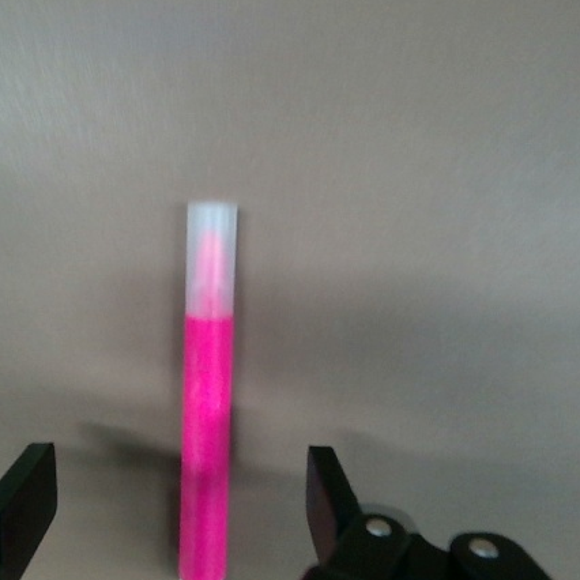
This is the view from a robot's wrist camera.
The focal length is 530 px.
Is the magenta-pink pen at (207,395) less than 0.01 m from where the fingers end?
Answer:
No
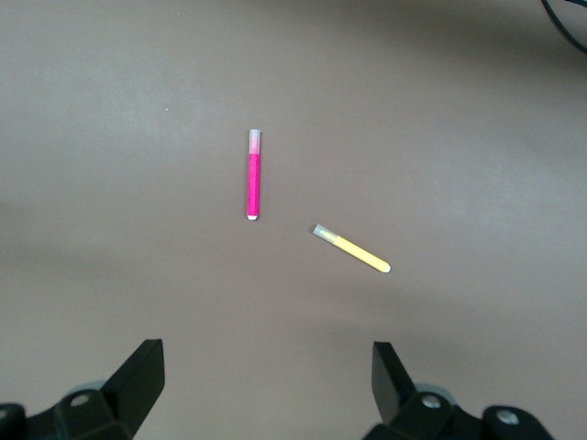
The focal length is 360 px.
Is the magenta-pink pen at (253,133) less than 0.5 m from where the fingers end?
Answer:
Yes
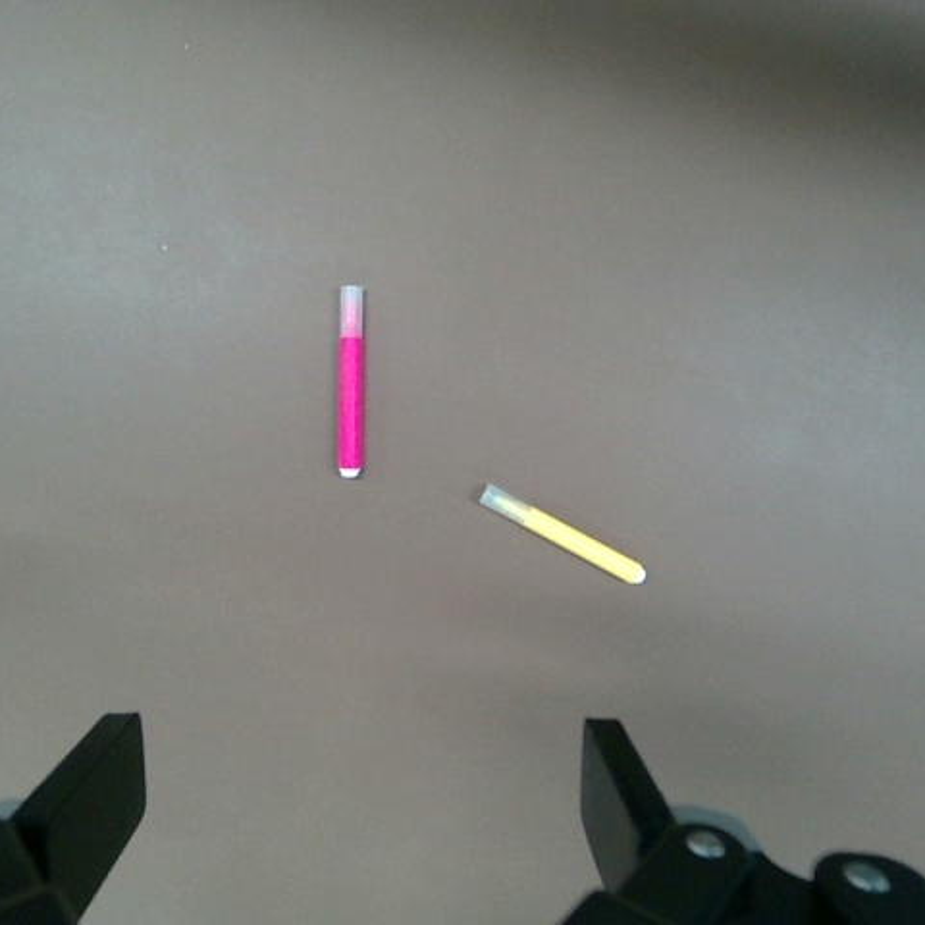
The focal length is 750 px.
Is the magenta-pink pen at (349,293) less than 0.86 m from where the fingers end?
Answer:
Yes
